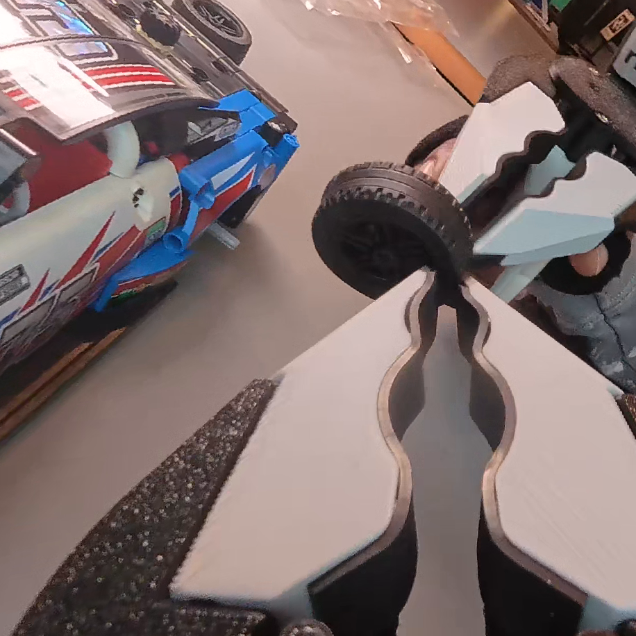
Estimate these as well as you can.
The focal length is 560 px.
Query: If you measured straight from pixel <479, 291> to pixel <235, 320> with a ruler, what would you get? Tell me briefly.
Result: Approximately 132 mm.
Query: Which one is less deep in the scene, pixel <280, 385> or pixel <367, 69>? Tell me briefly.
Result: Closer: pixel <280, 385>
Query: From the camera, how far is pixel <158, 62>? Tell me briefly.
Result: 193 mm from the camera.
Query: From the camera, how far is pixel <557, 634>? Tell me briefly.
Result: I'd estimate 63 mm.
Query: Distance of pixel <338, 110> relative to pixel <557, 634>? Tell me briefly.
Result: Estimated: 405 mm.
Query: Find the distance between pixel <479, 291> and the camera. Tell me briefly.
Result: Roughly 120 mm.
